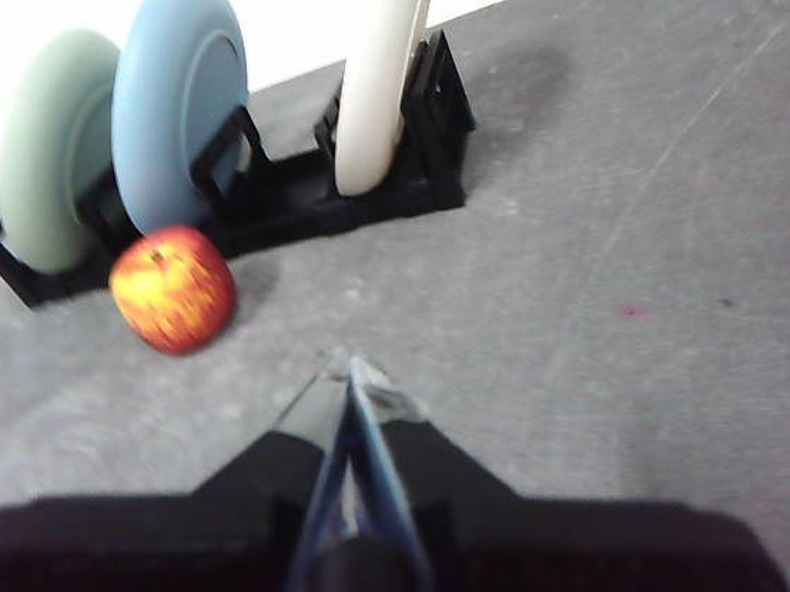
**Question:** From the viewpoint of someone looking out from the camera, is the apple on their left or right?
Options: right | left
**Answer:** left

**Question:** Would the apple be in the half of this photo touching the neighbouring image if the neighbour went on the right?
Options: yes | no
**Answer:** no

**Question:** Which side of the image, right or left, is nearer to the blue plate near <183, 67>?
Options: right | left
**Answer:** left

